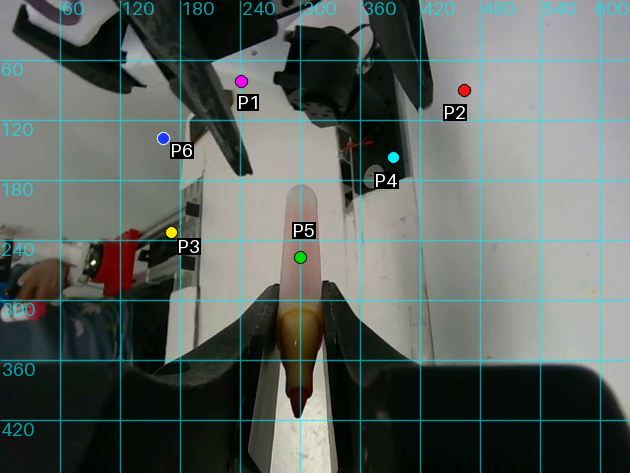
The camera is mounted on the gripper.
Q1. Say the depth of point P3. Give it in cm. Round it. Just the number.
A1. 83

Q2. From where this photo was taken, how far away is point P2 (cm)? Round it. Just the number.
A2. 41

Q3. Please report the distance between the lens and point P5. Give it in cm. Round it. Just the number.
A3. 14

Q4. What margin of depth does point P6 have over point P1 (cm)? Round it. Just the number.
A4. 76

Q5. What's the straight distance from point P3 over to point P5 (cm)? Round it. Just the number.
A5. 76

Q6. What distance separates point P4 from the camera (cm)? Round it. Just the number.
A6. 46

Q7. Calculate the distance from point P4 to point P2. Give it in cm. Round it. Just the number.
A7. 10

